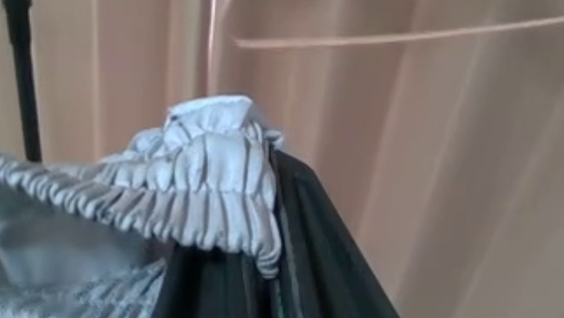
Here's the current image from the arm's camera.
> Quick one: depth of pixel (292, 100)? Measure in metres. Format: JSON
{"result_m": 0.840}
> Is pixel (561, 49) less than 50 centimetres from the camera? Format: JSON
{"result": false}
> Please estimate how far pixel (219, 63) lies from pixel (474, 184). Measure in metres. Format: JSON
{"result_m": 0.401}
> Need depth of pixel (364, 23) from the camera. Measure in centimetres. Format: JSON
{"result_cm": 74.7}
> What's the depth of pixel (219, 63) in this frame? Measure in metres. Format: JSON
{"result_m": 0.851}
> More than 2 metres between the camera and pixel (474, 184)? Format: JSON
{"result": false}
